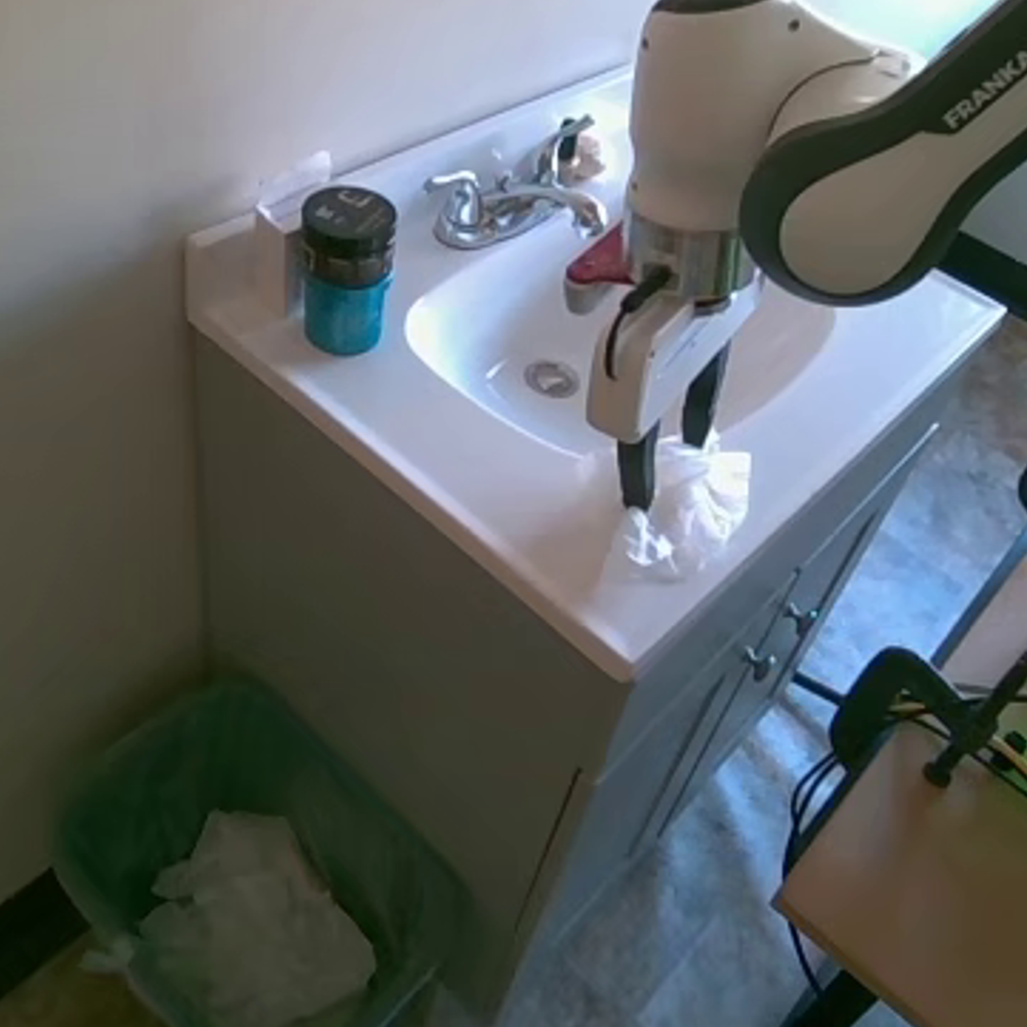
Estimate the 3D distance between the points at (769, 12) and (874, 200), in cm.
13.1
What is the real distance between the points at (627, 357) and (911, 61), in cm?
22.1
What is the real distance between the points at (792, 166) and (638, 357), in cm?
15.6
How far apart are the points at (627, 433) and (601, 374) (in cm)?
4.0
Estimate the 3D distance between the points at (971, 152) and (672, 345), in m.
0.225
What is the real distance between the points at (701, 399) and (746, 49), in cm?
29.1
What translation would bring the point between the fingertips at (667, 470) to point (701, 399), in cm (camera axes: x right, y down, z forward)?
2.5, -5.2, 0.0
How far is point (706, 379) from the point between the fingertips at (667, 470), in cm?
7.2
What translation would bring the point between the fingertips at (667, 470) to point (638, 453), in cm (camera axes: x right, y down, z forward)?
-3.2, -1.6, -7.3
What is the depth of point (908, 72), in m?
0.588
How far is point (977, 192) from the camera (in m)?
0.516
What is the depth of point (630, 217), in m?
0.676
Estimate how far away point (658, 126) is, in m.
0.624
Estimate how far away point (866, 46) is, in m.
0.598
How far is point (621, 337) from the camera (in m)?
0.649
